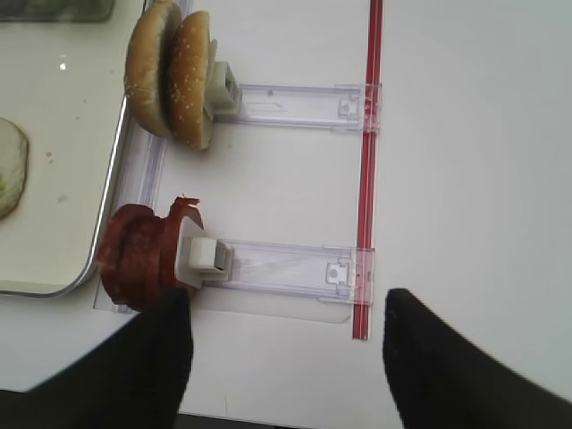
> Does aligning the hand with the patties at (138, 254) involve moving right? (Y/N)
N
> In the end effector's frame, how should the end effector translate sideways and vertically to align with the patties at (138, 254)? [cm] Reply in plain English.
You'd move 8.9 cm left and 5.1 cm down.
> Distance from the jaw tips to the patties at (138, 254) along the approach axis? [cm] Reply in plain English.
The patties at (138, 254): 13.3 cm.
